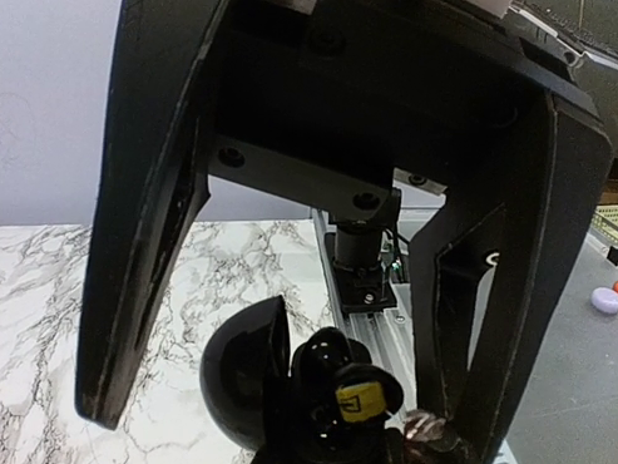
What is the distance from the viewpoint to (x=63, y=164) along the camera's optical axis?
27.39 inches

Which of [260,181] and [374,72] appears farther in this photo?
[260,181]

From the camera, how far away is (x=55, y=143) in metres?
0.678

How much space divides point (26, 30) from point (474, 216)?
32.00 inches

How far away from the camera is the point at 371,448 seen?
0.250 feet

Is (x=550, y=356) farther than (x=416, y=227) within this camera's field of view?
No

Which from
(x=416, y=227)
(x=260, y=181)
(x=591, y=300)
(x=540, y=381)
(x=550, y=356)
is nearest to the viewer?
(x=260, y=181)

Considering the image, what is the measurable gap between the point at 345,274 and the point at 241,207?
10.87 inches

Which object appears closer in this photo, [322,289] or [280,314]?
[280,314]

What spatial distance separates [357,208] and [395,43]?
2.22 inches

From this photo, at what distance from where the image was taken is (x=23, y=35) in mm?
587

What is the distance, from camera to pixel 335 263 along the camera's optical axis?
568 mm

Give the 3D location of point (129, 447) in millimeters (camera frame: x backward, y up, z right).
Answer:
(-304, -180, -152)

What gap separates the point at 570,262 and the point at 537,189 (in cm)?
1.5

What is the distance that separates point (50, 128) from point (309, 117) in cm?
75.2

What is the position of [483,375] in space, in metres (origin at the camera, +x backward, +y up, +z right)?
(-0.069, -0.026, 0.031)

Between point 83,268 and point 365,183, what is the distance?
56.2 cm

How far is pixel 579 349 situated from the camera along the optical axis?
0.414m

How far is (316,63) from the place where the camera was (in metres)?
0.080

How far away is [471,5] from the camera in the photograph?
84 mm

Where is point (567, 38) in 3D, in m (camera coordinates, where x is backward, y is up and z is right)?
(-0.518, 0.298, 0.392)

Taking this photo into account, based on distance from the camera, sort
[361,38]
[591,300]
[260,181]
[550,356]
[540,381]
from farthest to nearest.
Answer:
1. [591,300]
2. [550,356]
3. [540,381]
4. [260,181]
5. [361,38]

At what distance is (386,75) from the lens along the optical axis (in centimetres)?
8.0
